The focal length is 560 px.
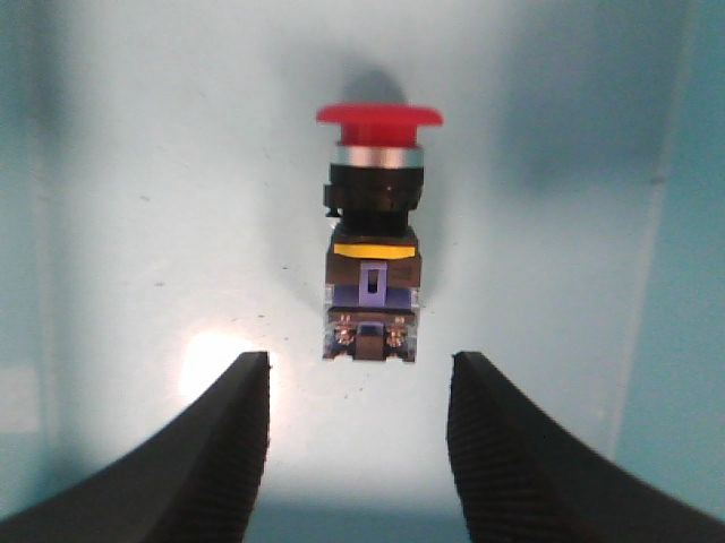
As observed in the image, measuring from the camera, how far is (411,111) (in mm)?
162

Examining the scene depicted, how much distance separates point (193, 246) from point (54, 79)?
0.073m

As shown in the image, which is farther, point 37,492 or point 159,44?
point 37,492

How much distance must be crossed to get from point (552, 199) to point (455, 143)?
4.0 centimetres

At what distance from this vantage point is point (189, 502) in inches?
2.57

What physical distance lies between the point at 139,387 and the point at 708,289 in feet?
0.656

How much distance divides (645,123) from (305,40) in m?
0.119

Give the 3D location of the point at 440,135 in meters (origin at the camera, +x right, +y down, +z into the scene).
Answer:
(0.029, -0.043, 0.196)

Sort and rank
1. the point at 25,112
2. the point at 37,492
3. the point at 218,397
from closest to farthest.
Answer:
the point at 218,397 < the point at 25,112 < the point at 37,492

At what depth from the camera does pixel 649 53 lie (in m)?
0.187

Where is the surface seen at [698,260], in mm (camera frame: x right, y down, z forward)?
(103, 1, 171)

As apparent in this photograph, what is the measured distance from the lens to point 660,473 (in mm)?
185

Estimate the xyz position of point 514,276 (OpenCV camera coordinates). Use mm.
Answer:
(57, 7, 206)

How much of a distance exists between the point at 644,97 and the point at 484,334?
99 millimetres

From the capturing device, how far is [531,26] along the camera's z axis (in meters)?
0.187

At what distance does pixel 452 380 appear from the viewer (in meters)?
0.098

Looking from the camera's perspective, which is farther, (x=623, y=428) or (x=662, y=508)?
(x=623, y=428)

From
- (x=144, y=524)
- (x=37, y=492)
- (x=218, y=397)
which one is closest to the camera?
(x=144, y=524)

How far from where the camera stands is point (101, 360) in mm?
216

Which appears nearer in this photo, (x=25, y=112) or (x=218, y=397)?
(x=218, y=397)

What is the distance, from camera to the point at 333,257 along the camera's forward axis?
0.171 metres

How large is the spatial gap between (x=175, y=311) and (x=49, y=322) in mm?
47

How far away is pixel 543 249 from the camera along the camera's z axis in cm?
20.3
